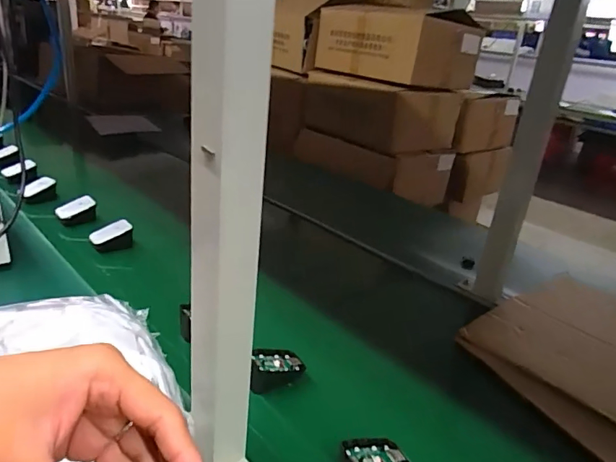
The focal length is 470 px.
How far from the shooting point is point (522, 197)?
29.74 inches

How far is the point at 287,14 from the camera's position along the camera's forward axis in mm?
1859

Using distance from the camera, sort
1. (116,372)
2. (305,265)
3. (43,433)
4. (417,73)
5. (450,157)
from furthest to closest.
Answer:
1. (450,157)
2. (417,73)
3. (305,265)
4. (116,372)
5. (43,433)

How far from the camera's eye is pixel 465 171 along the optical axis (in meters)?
1.893

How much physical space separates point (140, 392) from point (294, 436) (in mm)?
323

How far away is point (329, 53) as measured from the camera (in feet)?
5.724

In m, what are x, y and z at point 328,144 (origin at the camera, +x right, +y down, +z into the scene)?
(0.077, -0.330, 1.771)

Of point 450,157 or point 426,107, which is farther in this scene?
point 450,157

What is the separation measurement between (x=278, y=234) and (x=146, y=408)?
81.1 centimetres

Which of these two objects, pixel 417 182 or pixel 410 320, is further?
pixel 417 182

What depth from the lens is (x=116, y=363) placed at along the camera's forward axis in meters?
0.232

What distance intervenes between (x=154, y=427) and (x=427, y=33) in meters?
1.509

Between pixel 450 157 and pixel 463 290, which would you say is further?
pixel 450 157

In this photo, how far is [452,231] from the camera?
42.64 inches

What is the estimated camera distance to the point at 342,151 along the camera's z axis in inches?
66.90

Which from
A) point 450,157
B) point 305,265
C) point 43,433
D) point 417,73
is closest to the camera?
point 43,433

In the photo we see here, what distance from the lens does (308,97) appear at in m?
1.840

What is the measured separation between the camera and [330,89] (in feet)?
5.767

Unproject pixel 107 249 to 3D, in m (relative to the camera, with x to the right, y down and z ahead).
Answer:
(-0.359, 0.033, 0.836)

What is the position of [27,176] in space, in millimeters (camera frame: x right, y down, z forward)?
(-638, -124, 1059)

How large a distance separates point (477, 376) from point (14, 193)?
1.051 meters

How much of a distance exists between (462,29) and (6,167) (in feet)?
4.454
